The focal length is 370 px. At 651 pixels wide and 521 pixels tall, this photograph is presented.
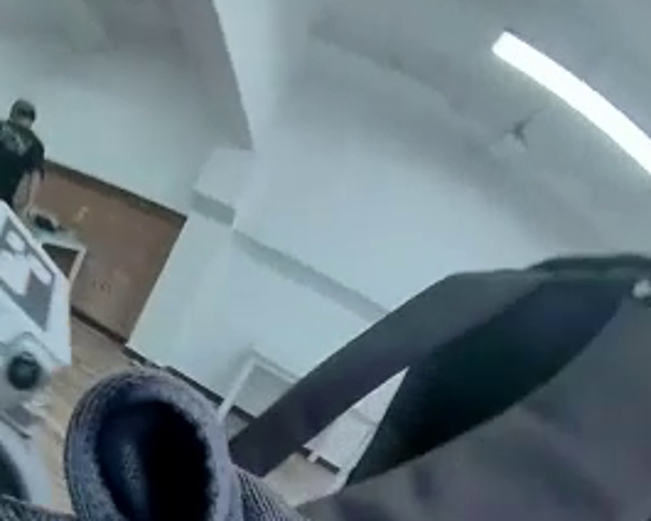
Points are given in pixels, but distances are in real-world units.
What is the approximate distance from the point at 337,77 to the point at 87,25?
2.380 meters

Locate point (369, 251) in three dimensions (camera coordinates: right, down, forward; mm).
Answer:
(370, -74, 3412)

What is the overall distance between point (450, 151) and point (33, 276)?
3.721 meters

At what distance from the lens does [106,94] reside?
3320 mm

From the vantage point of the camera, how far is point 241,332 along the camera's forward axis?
3.273m

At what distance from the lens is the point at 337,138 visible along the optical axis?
3.442m

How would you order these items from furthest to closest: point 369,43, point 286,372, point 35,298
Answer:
point 369,43, point 286,372, point 35,298

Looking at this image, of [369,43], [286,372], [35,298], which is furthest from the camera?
[369,43]

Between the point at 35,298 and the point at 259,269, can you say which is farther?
the point at 259,269

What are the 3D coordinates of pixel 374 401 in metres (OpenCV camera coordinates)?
(0.484, 1.189, 3.294)

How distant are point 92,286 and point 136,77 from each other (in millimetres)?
2173

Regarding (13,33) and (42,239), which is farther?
(13,33)

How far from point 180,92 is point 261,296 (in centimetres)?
207.2

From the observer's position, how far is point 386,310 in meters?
3.373

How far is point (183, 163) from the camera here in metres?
3.349

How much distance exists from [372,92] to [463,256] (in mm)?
1559

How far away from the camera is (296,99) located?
11.210ft

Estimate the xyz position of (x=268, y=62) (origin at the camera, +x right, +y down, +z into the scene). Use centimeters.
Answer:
(-29.0, -136.4, 259.5)

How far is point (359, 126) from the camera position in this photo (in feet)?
11.361

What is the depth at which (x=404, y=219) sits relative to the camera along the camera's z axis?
11.345 feet

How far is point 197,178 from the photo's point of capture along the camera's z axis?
3.355m

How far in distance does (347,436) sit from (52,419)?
2576 millimetres

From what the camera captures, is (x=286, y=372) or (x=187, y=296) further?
(x=187, y=296)
